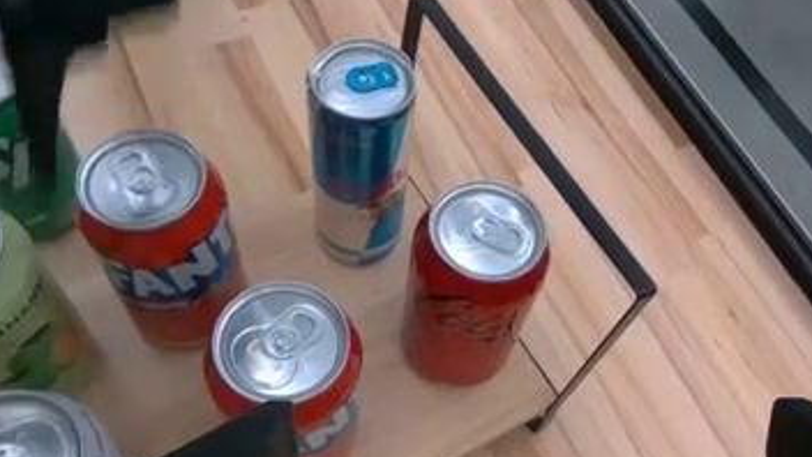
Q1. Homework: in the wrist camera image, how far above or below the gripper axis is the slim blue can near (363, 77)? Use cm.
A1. Up: 2.8 centimeters.

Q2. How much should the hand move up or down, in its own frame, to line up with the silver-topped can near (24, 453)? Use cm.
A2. Down: 9.2 centimeters.

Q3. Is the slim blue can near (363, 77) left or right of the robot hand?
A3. Left.

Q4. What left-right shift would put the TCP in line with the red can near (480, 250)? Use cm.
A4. Left: 0.7 centimeters.

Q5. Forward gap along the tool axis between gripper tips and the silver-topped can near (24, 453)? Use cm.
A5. 13.6 centimeters.

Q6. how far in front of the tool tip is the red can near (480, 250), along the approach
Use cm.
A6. 22.9 centimeters.

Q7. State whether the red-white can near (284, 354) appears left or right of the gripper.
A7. Left.

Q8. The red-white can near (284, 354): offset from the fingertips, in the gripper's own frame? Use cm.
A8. Left: 8.6 centimeters, down: 7.2 centimeters and forward: 17.8 centimeters.

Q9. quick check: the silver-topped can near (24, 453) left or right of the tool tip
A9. Left.

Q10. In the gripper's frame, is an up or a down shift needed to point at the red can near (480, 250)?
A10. Down.

